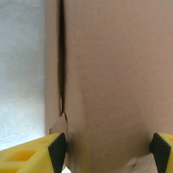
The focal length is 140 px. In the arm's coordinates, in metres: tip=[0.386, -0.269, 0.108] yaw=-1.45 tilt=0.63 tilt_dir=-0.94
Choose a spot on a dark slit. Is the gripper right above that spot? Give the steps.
Dark slit: at (61, 54)
Going straight down, the gripper lands at: (109, 140)
Error right in the image ~ -0.016 m
Error up in the image ~ 0.057 m
Image right, in the arm's axes = (cos(yaw), sin(yaw)) = (cos(-1.45), sin(-1.45)) = (0.121, -0.993)
Image up, in the arm's axes = (-sin(yaw), cos(yaw)) = (0.993, 0.121)
Move = error right * image right + error up * image up = -0.016 * (0.121, -0.993) + 0.057 * (0.993, 0.121) = (0.055, 0.023) m
Target = tip + move = (0.386, -0.269) + (0.055, 0.023) = (0.441, -0.246) m
Distance to move = sqrt(0.055**2 + 0.023**2) = 0.060 m
Lined up (within 0.02 m)? 0.060 >= 0.02, so no
